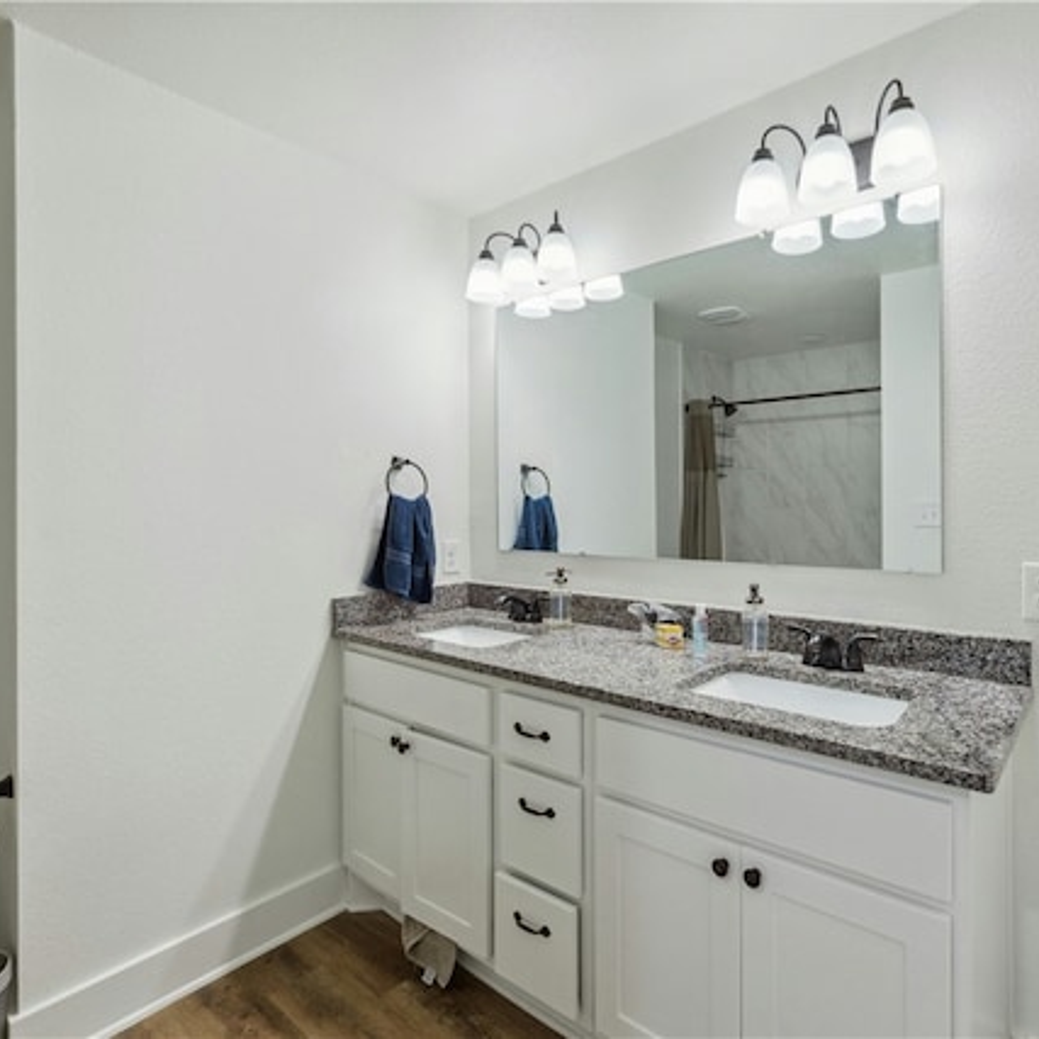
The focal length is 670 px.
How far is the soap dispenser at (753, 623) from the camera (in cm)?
169.1
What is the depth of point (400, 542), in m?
2.12
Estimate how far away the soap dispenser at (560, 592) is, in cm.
210.5
